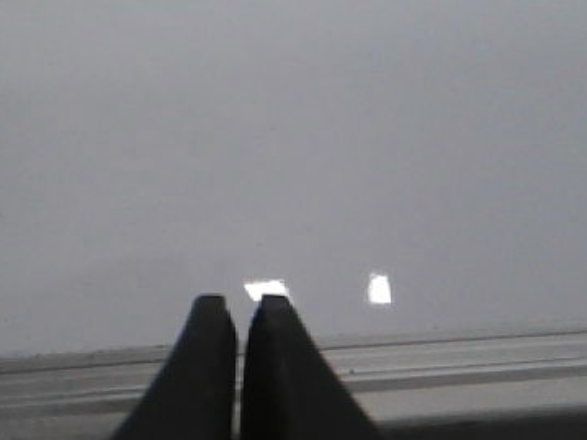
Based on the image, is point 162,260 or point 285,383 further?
point 162,260

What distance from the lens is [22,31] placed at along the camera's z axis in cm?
17.7

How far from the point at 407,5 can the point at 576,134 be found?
0.162 feet

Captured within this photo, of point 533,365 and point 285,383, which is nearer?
point 285,383

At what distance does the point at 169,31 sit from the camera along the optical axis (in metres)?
0.181

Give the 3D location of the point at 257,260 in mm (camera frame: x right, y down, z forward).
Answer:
(-8, 9, 175)

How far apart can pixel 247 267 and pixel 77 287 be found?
36 mm

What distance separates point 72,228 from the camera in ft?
0.566

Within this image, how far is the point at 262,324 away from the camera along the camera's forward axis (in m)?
0.115

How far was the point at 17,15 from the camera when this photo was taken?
0.177m

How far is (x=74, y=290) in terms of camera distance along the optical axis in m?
0.169

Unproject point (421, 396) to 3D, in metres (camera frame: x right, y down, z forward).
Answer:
(0.026, 0.035, 0.172)

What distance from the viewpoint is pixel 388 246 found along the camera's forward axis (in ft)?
0.593

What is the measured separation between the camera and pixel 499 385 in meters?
0.173

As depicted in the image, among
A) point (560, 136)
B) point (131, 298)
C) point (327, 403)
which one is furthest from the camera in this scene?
point (560, 136)

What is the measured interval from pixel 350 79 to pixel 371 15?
17 millimetres

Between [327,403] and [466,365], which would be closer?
[327,403]

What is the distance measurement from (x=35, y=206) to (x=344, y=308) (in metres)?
0.070

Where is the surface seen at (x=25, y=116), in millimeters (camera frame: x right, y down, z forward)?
(-60, -23, 174)

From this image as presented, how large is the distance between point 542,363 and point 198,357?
0.096 meters

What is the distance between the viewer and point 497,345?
176mm

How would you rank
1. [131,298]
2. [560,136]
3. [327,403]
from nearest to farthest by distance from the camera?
[327,403] < [131,298] < [560,136]

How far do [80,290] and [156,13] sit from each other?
65 mm
